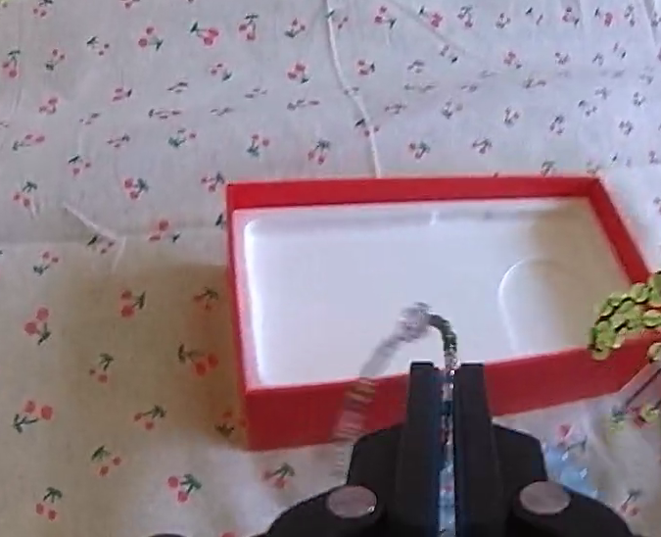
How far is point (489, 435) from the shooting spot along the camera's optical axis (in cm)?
9.4

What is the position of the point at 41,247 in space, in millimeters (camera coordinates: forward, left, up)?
(271, 142, 8)

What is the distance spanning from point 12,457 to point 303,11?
308mm

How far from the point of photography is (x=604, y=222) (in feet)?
0.870

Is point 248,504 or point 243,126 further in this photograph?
point 243,126

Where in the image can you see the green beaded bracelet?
[651, 306]

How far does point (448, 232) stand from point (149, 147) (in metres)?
0.157

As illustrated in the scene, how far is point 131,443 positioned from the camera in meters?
0.221

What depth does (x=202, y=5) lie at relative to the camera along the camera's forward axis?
353 millimetres

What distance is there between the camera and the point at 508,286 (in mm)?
253

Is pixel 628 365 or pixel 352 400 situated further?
pixel 628 365

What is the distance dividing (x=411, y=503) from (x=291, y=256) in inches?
6.73

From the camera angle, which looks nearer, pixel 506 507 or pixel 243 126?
pixel 506 507

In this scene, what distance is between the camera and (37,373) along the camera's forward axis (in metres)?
0.234

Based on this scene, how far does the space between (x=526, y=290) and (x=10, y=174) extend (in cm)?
25.7

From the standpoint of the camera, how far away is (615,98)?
0.377 m

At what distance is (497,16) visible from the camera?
40.6cm

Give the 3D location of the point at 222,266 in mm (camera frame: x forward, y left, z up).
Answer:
(282, 51, 1)
